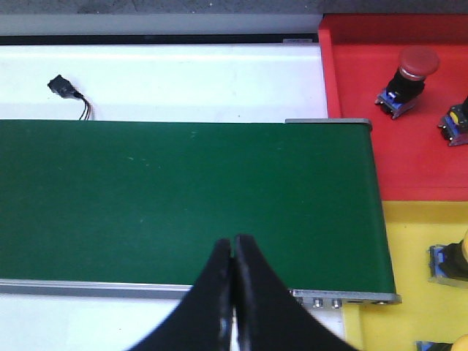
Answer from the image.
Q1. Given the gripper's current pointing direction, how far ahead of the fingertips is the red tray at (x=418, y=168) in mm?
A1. 249 millimetres.

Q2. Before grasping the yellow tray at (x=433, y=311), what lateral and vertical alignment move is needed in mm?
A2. Right by 170 millimetres, then down by 153 millimetres.

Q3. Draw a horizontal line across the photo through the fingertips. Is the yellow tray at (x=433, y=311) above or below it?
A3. Below.

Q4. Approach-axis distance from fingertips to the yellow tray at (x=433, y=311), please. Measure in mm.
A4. 145 millimetres.

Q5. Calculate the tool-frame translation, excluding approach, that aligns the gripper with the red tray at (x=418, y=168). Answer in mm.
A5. Right by 192 millimetres, then down by 61 millimetres.

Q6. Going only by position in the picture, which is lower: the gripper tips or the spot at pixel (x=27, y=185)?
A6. The gripper tips.

